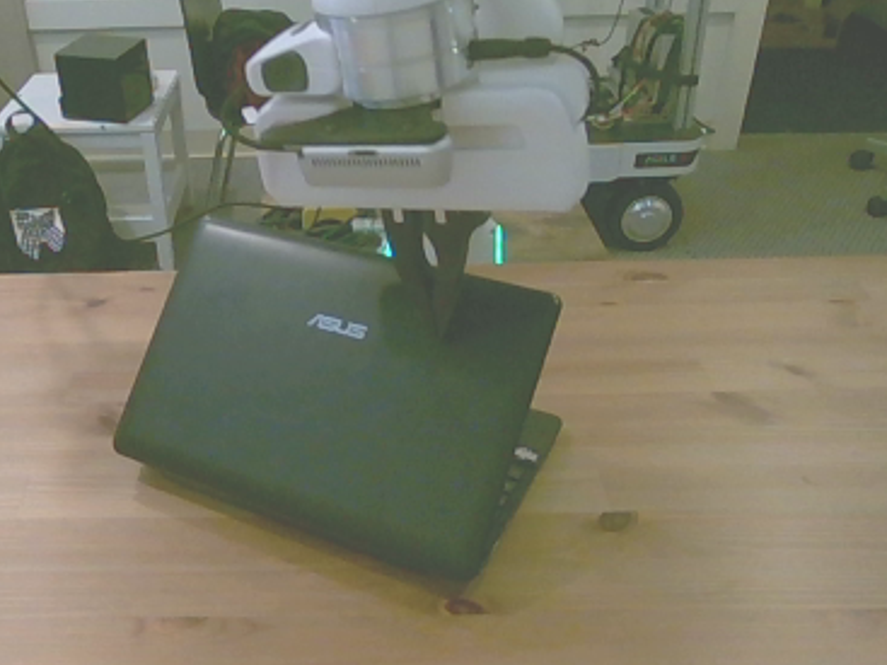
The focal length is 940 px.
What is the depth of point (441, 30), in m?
0.48
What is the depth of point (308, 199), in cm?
58.2
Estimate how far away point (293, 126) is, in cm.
55.9
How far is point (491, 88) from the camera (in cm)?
49.6
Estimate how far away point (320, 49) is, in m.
0.50
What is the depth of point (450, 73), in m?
0.49
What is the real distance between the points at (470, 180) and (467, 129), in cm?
2.9
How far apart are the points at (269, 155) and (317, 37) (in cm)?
9.3
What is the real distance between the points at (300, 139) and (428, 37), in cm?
11.2
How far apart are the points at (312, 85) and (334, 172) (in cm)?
6.2
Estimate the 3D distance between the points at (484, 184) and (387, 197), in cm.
6.0
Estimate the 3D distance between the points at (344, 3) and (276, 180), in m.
0.13
